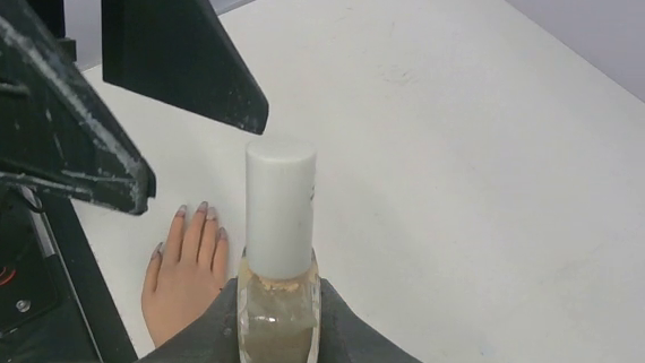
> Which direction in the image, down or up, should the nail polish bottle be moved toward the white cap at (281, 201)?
Up
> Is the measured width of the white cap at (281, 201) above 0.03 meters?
No
